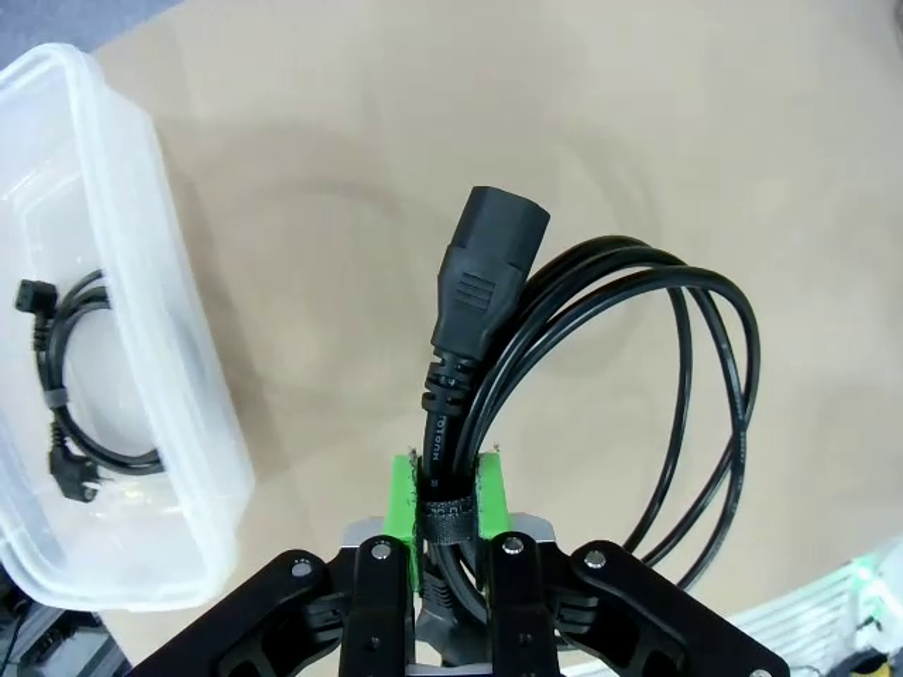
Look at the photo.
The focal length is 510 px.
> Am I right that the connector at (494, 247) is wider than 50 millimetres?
No
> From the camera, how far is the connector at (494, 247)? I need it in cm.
13.1 centimetres
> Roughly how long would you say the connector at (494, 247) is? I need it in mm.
45 millimetres
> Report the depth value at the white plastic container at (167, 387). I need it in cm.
22.5 centimetres
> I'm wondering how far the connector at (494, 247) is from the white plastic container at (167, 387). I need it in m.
0.183 metres
